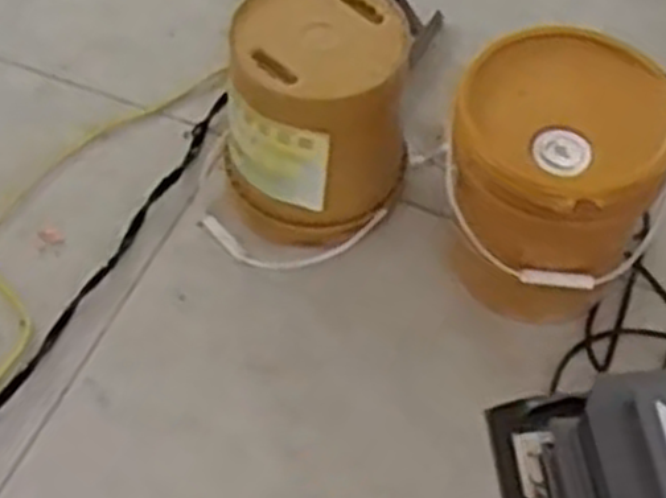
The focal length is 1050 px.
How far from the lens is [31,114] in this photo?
1.832 m

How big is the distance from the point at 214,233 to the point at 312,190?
0.786ft

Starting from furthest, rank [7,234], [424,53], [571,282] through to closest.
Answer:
[424,53]
[7,234]
[571,282]

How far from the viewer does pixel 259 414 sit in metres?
1.595

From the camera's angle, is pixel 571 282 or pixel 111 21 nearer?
pixel 571 282

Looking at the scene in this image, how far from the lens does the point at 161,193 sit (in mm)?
1790

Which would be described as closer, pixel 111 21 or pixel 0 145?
pixel 0 145

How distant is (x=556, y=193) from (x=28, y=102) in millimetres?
950

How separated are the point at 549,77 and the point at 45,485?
0.920m

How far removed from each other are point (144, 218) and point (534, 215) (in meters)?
0.665

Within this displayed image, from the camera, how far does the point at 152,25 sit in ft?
6.795

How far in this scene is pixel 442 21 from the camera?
2.044 metres

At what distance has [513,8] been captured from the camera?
6.956 ft

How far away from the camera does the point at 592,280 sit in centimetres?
152.3

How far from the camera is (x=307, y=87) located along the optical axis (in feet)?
4.873

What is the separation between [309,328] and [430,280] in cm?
20.3

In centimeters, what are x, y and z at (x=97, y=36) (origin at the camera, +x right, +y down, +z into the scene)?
(-46.7, -42.0, 203.8)

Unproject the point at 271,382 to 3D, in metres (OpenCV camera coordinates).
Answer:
(-0.094, 0.199, 1.617)

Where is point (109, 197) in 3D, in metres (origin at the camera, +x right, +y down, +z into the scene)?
(-0.385, -0.090, 1.798)

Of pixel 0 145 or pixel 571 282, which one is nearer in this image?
pixel 571 282

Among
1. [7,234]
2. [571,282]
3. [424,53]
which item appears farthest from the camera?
[424,53]

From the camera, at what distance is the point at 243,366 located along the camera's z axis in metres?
1.635

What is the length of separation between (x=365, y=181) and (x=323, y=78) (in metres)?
0.200
